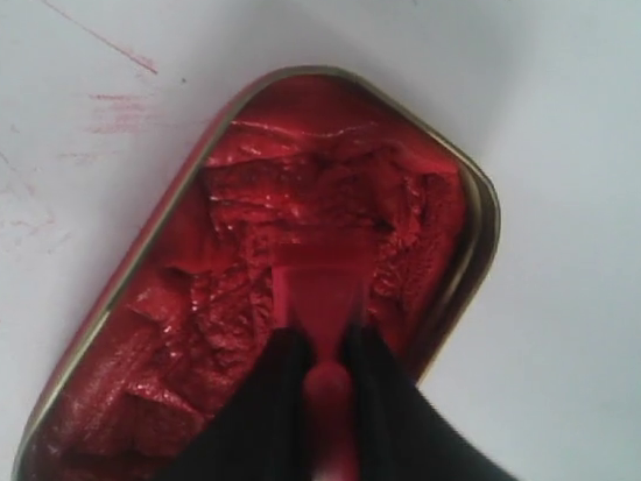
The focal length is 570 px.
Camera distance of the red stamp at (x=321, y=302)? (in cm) 11
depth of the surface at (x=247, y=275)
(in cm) 13
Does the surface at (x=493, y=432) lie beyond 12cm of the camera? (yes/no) yes
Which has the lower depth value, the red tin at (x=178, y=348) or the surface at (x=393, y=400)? surface at (x=393, y=400)
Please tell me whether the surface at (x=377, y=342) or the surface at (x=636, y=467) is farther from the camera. surface at (x=636, y=467)
